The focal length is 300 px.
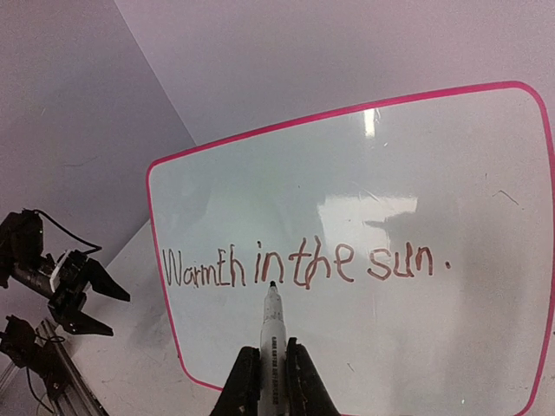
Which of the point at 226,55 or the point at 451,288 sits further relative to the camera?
the point at 226,55

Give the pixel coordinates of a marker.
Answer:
[273, 316]

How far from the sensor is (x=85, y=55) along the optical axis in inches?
27.56

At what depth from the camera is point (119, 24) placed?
0.769 meters

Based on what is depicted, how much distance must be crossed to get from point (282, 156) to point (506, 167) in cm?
18.9

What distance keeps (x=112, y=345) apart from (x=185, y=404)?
0.256 m

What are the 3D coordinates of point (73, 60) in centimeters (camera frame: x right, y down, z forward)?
(-57.8, -44.1, 67.1)

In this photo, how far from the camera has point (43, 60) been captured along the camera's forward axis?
0.599 m

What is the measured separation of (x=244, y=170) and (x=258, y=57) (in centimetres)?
50.3

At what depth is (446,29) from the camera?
1.327 ft

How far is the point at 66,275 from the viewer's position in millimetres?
346

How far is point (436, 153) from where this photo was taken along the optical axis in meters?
0.199

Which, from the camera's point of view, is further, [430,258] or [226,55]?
[226,55]

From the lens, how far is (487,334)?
183mm

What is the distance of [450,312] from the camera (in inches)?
7.88

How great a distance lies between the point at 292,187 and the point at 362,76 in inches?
17.11

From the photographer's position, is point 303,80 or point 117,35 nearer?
point 303,80

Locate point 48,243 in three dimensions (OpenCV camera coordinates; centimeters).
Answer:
(-60.7, 8.9, 66.1)
